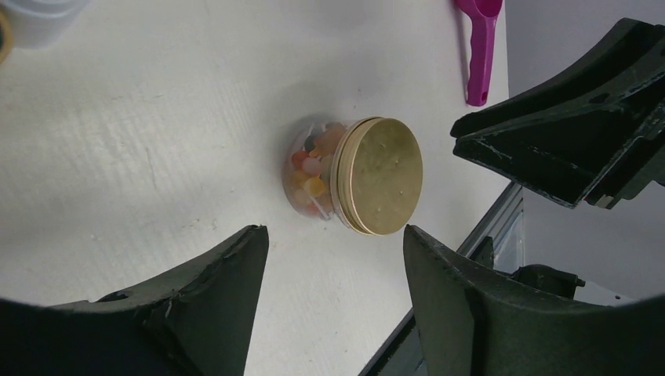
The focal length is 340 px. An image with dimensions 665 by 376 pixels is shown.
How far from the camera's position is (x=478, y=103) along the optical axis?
0.470 meters

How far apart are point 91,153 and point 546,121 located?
0.252 metres

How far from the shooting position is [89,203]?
0.168 metres

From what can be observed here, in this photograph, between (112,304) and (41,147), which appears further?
(41,147)

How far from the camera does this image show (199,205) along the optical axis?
210 millimetres

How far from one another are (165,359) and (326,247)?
0.777 ft

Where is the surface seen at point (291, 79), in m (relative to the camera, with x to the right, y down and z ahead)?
(-0.034, -0.083, 0.252)

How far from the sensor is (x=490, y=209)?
59.7 cm

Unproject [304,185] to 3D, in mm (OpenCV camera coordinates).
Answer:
(-24, -4, 250)

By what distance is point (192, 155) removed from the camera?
204mm

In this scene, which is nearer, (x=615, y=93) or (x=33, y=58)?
(x=33, y=58)

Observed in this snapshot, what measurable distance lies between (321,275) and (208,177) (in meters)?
0.135

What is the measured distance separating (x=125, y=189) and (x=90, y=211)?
0.062 feet

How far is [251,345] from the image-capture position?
0.249 metres

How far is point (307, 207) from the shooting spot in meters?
0.263

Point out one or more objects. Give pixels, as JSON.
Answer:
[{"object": "clear round jar", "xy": [314, 197]}]

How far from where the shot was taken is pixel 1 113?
14.2cm

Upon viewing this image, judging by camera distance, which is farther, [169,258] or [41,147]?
[169,258]
